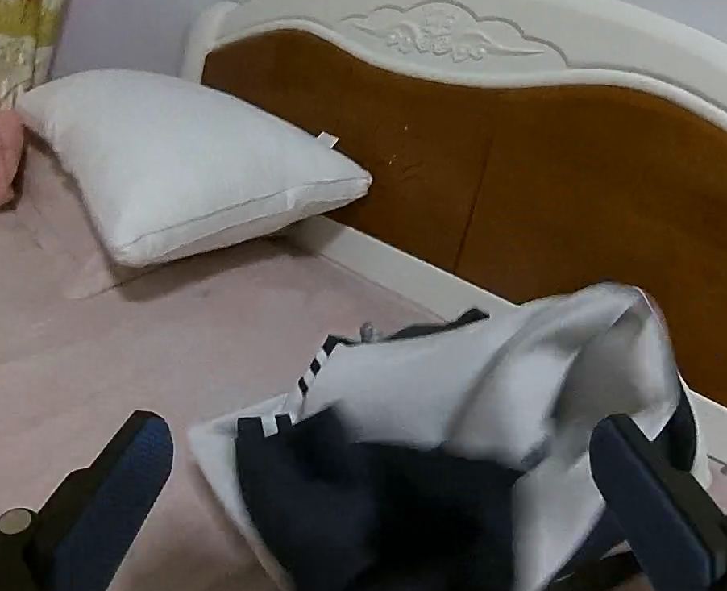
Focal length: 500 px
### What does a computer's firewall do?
It monitors network traffic and blocks connections that its rules don't allow.

### Are the camera and the spot at (501,227) separated by more than 32 cm?
Yep

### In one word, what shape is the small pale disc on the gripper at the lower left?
Round

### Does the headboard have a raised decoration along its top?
Yes, it does

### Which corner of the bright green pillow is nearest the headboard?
The pillow isn't green; it is white, and its right-hand corner is nearest the headboard.

### Along the viewing direction, how far away is the white pillow located at (195,162), in cm? Round it. Tell me briefly.
Somewhere near 59 cm.

### How far back from the lens is the spot at (182,177), in cm? Round it. Tell me briefly.
Roughly 57 cm from the viewpoint.

### Can you tell me whether the spot at (219,541) or the spot at (115,393) is closer to the camera? Answer in a sentence.
That's the spot at (219,541).

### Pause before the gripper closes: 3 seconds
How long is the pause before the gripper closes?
3 seconds

